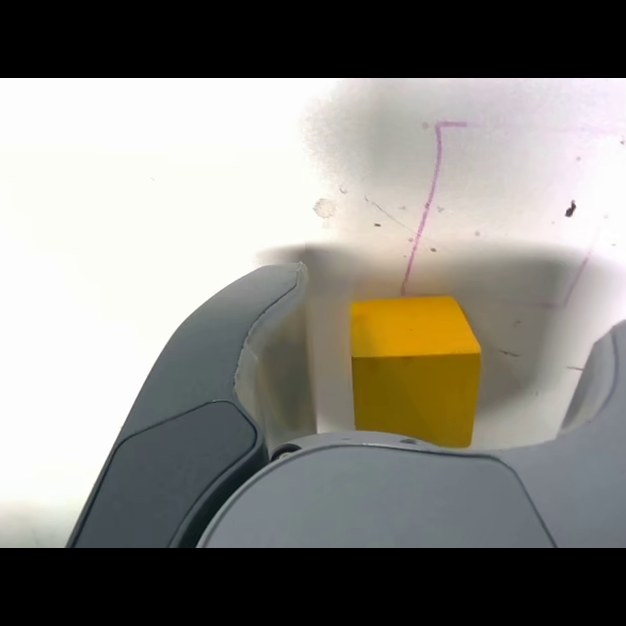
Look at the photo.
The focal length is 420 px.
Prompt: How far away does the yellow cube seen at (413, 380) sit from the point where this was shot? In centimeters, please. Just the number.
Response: 13.1

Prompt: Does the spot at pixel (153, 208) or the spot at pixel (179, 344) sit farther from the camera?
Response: spot at pixel (153, 208)

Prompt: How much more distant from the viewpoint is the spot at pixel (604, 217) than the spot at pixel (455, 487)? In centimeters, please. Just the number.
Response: 9.2

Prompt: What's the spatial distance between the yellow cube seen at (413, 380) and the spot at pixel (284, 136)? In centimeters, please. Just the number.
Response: 9.1

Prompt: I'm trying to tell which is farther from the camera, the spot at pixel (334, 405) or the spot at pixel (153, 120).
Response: spot at pixel (334, 405)

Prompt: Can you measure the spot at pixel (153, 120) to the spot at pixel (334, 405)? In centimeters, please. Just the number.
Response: 13.7

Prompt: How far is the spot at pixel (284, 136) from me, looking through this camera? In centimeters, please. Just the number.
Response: 13.9

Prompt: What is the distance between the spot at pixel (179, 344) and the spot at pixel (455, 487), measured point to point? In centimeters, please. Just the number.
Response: 6.1

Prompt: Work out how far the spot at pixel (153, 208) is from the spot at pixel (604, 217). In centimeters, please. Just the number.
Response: 16.2

